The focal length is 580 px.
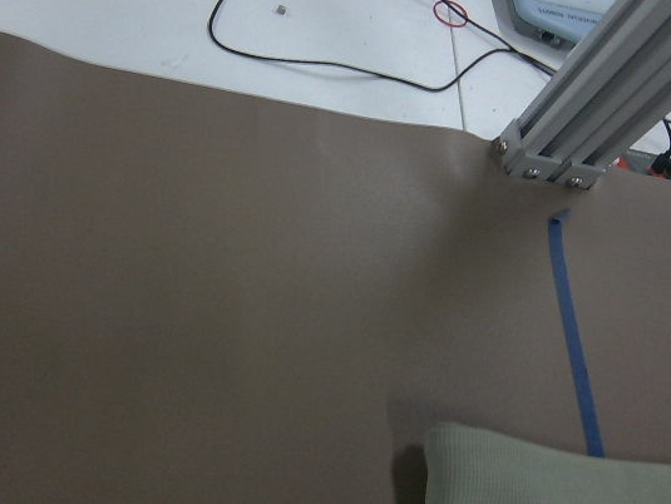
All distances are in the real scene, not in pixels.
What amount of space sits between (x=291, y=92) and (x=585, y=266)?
0.289 m

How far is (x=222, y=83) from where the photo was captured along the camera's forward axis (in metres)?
0.504

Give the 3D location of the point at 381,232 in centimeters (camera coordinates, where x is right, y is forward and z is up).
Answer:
(2.8, 34.9, 1.2)

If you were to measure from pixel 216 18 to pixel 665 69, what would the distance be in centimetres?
38.3

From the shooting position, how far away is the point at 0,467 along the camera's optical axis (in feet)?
0.786

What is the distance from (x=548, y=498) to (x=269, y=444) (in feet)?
0.482

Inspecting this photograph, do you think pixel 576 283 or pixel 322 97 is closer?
pixel 576 283

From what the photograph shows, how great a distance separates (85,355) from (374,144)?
21.4 cm

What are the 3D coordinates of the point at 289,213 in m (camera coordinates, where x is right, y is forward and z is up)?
(-0.027, 0.337, 0.022)

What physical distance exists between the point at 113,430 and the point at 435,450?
0.507 feet

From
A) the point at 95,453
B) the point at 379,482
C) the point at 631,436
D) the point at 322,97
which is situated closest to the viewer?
the point at 95,453

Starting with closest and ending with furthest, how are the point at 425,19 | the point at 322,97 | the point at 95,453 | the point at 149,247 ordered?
the point at 95,453
the point at 149,247
the point at 322,97
the point at 425,19

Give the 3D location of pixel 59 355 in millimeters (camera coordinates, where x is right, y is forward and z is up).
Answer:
(-127, 266, -48)

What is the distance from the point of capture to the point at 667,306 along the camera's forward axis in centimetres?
38.7

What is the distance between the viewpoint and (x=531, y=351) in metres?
0.341

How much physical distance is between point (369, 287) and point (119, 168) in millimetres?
153

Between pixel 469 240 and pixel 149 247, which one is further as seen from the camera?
pixel 469 240

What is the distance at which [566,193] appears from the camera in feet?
1.337

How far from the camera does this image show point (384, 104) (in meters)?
0.548

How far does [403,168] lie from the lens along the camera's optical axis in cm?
37.7

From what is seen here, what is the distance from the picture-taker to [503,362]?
0.332 m

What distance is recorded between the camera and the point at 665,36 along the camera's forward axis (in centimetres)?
30.1

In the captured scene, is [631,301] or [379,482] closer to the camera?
[379,482]
